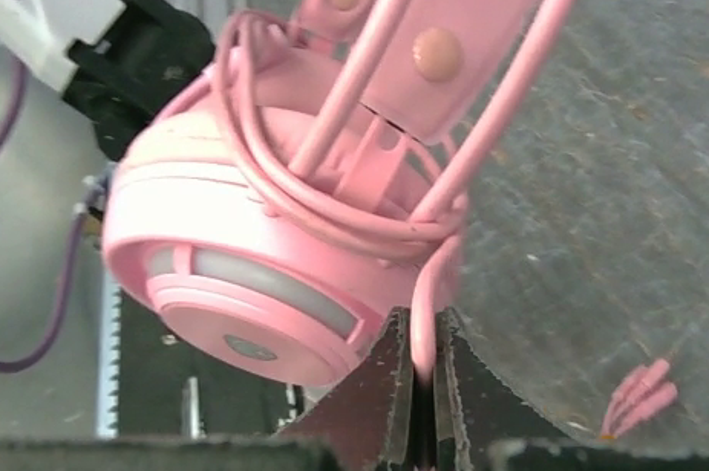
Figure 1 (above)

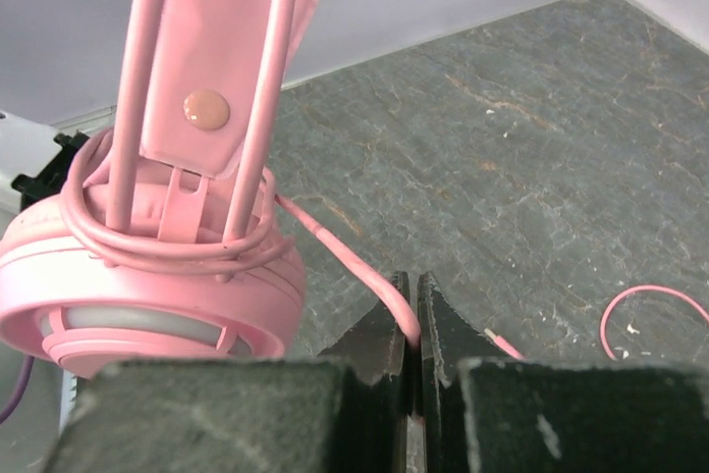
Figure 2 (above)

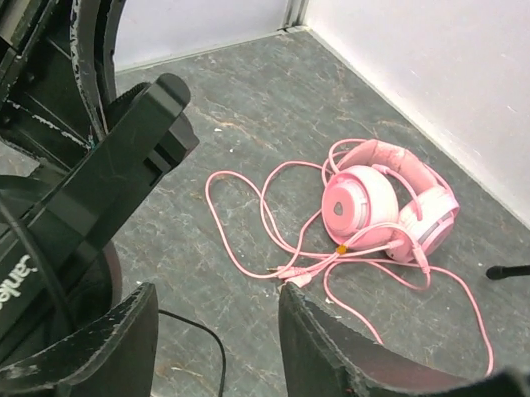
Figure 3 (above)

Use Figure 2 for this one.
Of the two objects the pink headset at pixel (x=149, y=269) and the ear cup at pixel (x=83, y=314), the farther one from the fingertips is the ear cup.
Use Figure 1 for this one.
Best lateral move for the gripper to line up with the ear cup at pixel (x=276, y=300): left.
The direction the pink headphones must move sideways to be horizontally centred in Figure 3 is left.
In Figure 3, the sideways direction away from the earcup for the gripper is left.
